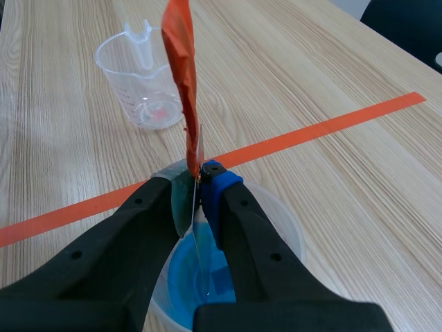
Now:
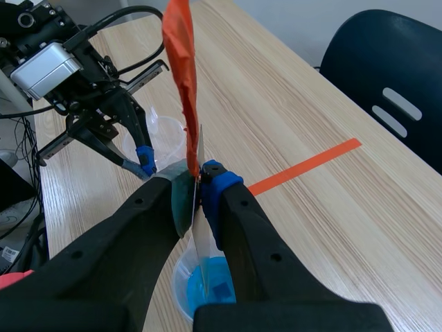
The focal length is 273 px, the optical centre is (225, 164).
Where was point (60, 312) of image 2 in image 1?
on the gripper
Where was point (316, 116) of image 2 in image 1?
[362, 65]
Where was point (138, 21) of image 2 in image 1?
out of view
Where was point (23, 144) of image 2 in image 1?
hidden
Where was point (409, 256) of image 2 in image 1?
out of view
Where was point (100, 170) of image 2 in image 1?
[69, 108]
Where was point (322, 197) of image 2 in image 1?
[376, 158]
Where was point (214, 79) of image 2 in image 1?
[230, 21]
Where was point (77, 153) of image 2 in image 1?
[43, 87]
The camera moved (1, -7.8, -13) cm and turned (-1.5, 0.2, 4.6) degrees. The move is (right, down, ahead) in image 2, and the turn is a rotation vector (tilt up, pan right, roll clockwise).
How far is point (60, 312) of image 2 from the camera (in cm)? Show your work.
Match in image 1: it moves with the camera, so can't triangulate
Depth by eye ≈ 4.6 cm
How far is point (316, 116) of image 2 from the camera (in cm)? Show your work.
Match in image 1: (362, 65)
Lens distortion: small
Corrected for the turn = (362, 65) rotated by (1.5, -0.2, -4.6) degrees = (353, 46)
Disparity in y = 46 - 116 = -70 px
Pixels from centre = 46 - 164 = -118 px
Depth = (focal length · move down - pixels from centre · move ahead) / disparity = (273 · (-7.8) - (-118) · (-13)) / (-70) = (-2129.4 - 1534) / (-70) = -3663.4 / (-70) = 52.3 cm
